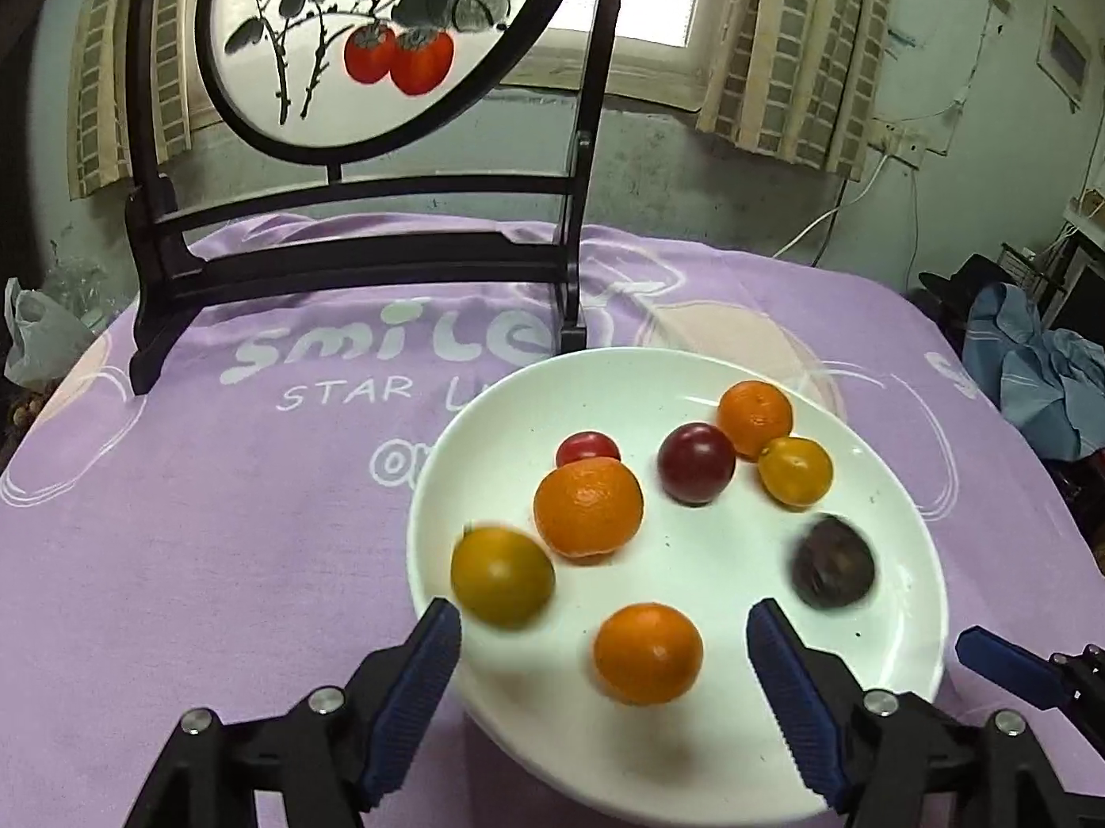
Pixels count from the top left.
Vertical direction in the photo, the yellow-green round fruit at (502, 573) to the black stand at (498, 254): up.
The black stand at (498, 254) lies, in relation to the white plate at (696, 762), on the left side of it in the image.
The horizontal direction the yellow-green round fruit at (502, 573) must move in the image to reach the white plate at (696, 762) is right.
